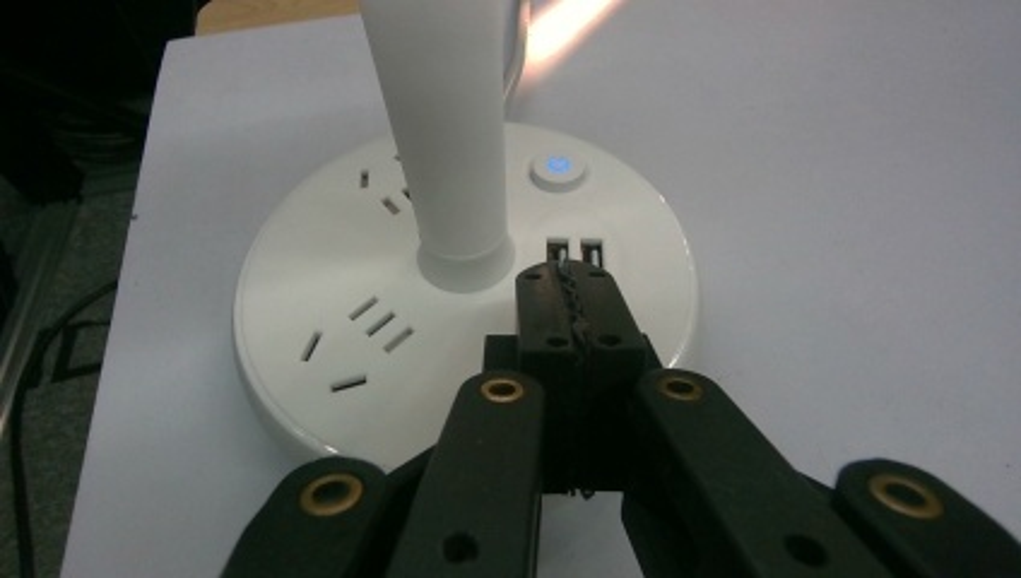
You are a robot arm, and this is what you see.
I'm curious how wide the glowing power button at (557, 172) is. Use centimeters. 1.6 centimeters
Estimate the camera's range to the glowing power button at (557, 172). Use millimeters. 148 millimeters
